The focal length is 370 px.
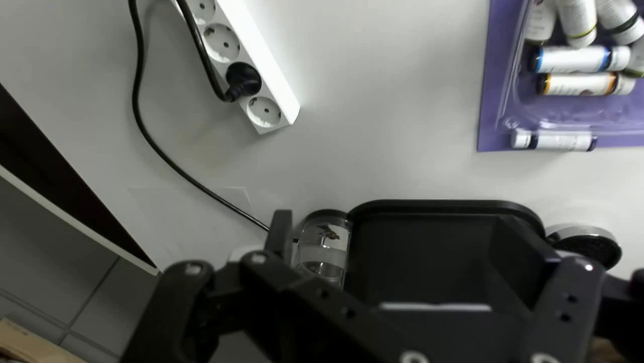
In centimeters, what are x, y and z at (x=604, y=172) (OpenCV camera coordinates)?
(33.0, -1.3, 43.5)

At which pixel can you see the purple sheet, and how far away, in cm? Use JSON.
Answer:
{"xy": [487, 109], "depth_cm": 40.6}

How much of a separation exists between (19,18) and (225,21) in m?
0.28

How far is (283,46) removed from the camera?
0.40 meters

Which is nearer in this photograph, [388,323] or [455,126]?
[388,323]

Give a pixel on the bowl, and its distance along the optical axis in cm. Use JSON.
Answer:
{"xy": [578, 119], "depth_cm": 39.4}

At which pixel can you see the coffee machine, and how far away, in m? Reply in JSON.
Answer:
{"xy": [422, 246], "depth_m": 0.477}

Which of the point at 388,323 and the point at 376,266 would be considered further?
the point at 376,266

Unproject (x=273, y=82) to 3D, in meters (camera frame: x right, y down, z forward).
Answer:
(-0.055, -0.110, 0.404)

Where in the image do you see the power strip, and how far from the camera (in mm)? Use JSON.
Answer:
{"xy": [268, 65], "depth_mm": 400}

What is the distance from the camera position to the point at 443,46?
373mm

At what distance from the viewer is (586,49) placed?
13.01 inches

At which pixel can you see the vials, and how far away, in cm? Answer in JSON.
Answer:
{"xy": [573, 58], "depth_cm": 33.3}

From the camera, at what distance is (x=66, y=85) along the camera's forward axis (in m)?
0.49

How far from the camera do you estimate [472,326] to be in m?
0.09

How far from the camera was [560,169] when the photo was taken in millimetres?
442

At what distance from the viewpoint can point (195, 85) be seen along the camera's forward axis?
452mm

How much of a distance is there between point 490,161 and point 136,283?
1092 millimetres

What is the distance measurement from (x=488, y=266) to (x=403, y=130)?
19.4cm

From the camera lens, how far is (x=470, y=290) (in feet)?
1.40

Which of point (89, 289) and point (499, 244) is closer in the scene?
point (499, 244)

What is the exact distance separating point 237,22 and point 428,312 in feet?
1.15

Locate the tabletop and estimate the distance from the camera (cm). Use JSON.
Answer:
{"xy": [382, 146], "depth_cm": 46.4}
